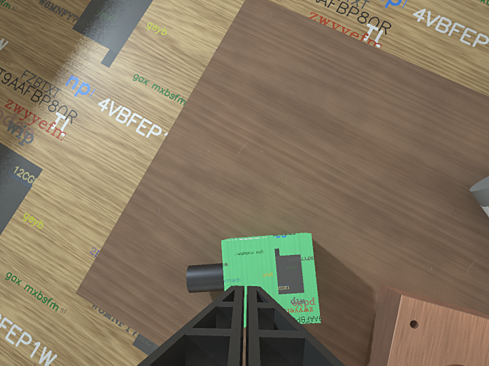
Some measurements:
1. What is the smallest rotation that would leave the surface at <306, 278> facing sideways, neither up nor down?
90°
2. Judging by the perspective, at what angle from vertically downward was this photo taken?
9°
